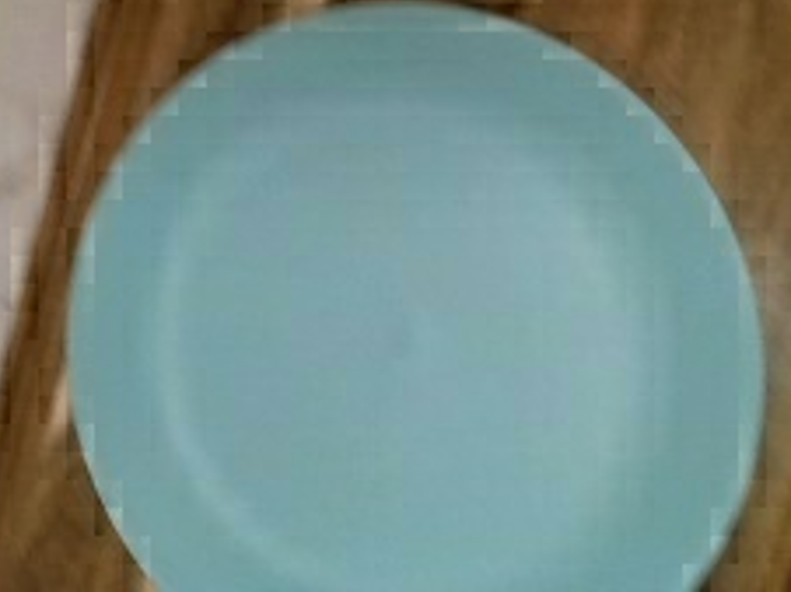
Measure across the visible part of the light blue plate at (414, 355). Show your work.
Actual size ~ 25.0 cm
Edges: (75, 297), (754, 297)
Size in the image = 754 - 75 = 679 px
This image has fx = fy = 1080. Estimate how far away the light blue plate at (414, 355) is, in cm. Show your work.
Distance from the camera = focal length * actual size / size in the image = 1080 * 25.0 / 679 = 39.8 cm
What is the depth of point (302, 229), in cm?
41.8
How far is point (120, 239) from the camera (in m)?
0.420
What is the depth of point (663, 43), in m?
0.400
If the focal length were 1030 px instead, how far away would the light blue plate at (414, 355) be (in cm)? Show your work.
Distance from the camera = focal length * actual size / size in the image = 1030 * 25.0 / 679 = 37.9 cm
